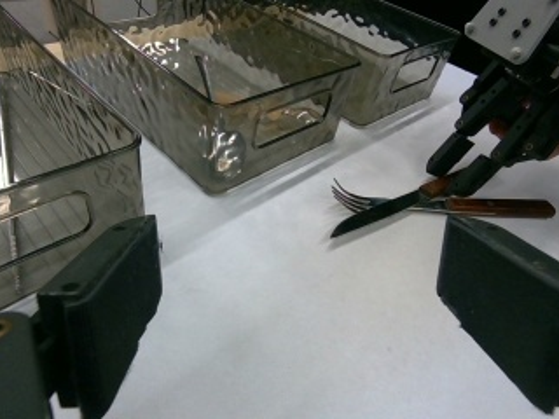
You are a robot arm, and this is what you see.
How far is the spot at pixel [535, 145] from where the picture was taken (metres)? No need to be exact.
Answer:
~0.27 metres
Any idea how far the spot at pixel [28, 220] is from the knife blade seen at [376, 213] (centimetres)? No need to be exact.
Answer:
~24 centimetres
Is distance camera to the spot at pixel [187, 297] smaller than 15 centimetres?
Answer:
No
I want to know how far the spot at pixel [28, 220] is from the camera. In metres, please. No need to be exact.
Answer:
~0.24 metres
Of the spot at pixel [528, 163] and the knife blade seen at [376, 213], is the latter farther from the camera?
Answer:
No
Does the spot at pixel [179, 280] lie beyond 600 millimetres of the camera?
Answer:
No
